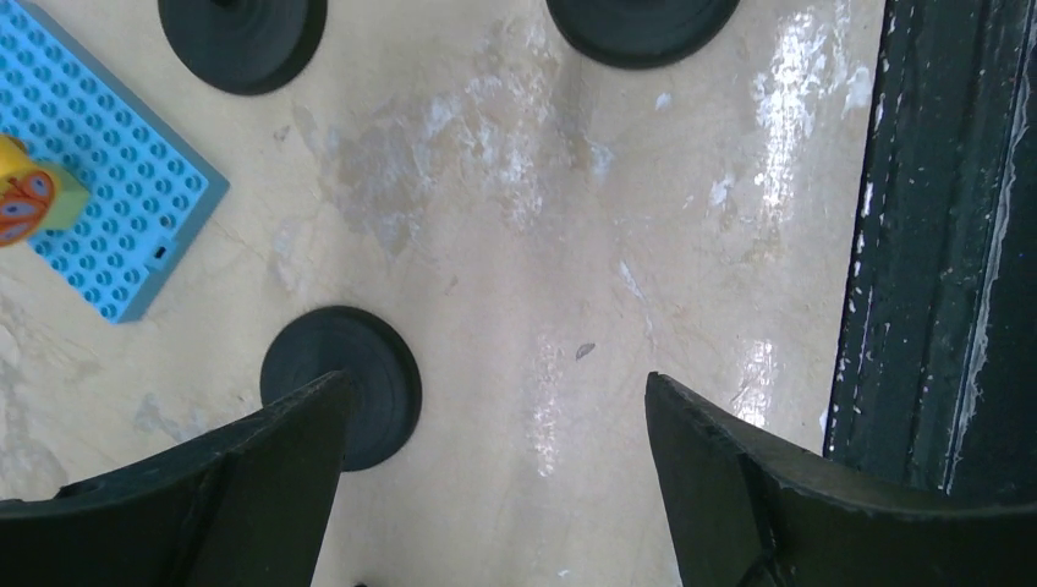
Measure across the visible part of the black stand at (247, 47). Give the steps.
Physical size ≈ 9.5 cm
Edges: (171, 47), (317, 47)
Size in pixels = 317 - 171 = 146 px
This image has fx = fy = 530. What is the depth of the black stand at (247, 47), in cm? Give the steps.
Depth = focal length · physical size / size in pixels = 530 · 9.5 / 146 = 34.5 cm
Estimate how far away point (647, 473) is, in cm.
32.0
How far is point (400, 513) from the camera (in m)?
0.354
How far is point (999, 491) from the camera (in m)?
0.278
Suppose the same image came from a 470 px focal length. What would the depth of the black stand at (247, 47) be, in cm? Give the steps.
Depth = focal length · physical size / size in pixels = 470 · 9.5 / 146 = 30.6 cm
